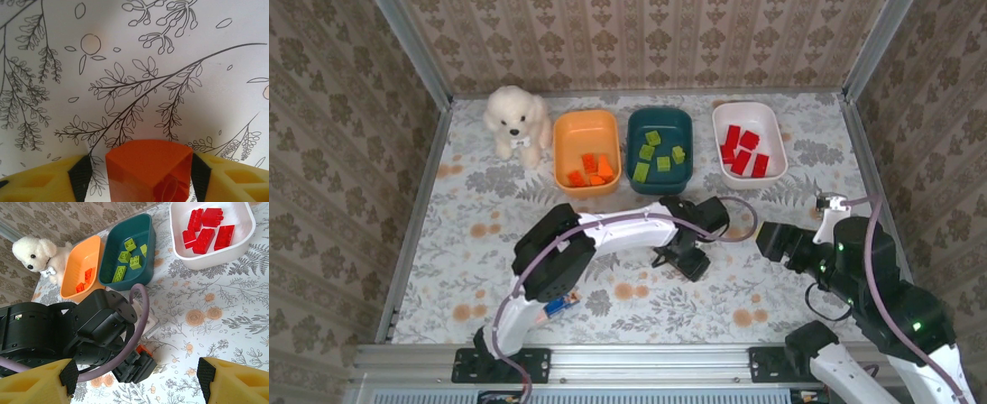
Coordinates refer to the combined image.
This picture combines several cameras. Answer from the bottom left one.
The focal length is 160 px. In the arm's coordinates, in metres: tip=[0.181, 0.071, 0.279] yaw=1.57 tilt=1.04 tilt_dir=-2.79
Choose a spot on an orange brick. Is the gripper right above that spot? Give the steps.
Orange brick: pixel (142, 349)
Going straight down, the gripper lands at: (210, 383)
Offset right in the picture ~ -0.106 m
Offset up in the picture ~ 0.064 m
Picture right, in the arm's axes = (cos(yaw), sin(yaw)) = (cos(1.57), sin(1.57)) = (0.001, 1.000)
Picture up, in the arm's axes = (-sin(yaw), cos(yaw)) = (-1.000, 0.001)
Move = offset right * picture right + offset up * picture up = -0.106 * (0.001, 1.000) + 0.064 * (-1.000, 0.001) = (-0.064, -0.106) m
Target = tip + move = (0.181, 0.071) + (-0.064, -0.106) = (0.117, -0.035) m
Distance to move = sqrt((-0.064)**2 + (-0.106)**2) = 0.124 m
Lined up (within 0.02 m)? 0.124 >= 0.02, so no
